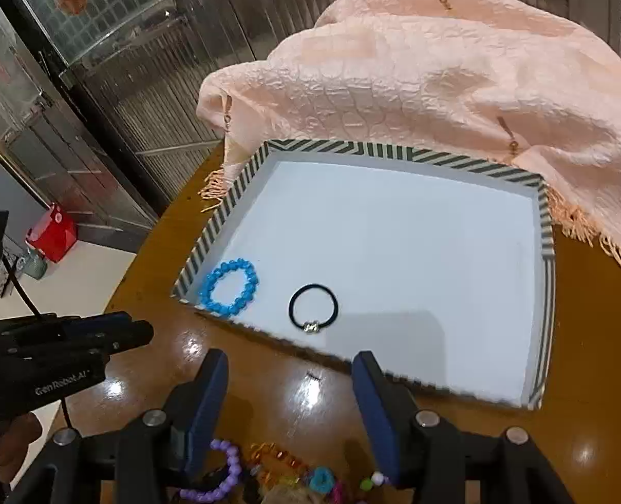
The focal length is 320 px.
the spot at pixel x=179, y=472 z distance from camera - 5.8 centimetres
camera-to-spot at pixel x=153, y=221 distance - 145.0 centimetres
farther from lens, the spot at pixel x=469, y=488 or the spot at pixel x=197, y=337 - the spot at pixel x=197, y=337
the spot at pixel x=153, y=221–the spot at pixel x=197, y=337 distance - 136.3 centimetres
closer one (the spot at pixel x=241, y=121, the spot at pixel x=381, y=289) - the spot at pixel x=381, y=289
